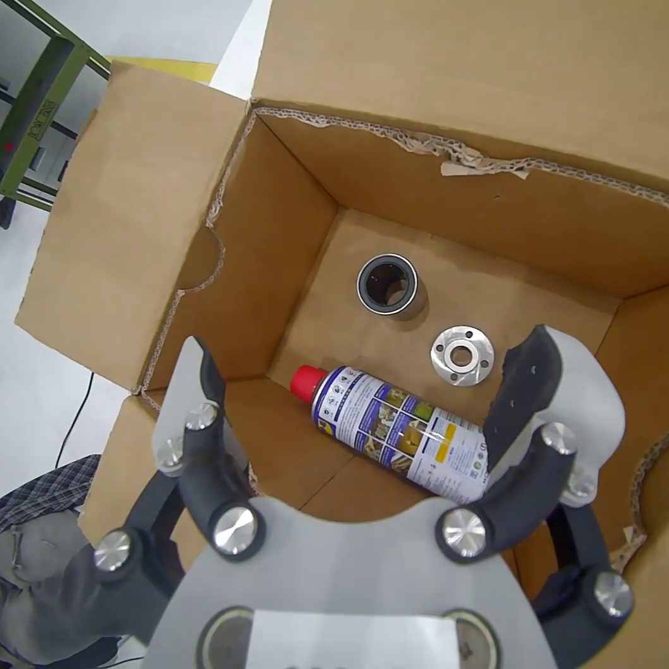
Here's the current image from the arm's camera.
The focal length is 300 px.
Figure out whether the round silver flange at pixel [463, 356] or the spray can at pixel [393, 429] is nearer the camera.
Should be the spray can.
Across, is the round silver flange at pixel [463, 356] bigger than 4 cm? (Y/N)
Y.
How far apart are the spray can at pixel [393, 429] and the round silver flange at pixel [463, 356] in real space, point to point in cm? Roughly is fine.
10 cm or so.
